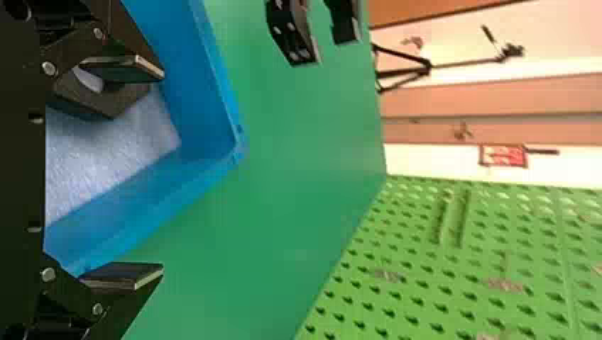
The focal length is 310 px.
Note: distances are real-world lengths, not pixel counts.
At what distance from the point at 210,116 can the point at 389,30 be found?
254.2 cm

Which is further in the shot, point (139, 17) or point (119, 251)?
point (139, 17)

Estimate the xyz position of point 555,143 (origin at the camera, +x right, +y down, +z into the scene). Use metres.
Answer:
(1.052, -0.121, 1.258)

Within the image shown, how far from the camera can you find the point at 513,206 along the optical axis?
86.6 centimetres

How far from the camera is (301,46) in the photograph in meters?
0.23

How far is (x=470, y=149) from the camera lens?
136.6 centimetres

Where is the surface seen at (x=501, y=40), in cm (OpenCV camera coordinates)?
(140.6, -93.7, 213.9)

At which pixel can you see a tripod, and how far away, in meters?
(426, 65), 1.181 meters

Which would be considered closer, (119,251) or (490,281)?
(119,251)

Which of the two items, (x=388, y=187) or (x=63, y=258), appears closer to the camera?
(x=63, y=258)

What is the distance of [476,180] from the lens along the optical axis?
100.0cm

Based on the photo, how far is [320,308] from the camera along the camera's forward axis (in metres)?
0.72

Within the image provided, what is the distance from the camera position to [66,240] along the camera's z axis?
0.827 feet

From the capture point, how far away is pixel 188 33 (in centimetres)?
30.6

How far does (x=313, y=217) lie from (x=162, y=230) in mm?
375

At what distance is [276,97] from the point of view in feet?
1.83

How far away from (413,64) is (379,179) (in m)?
1.63

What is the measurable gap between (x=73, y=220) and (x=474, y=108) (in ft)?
6.34
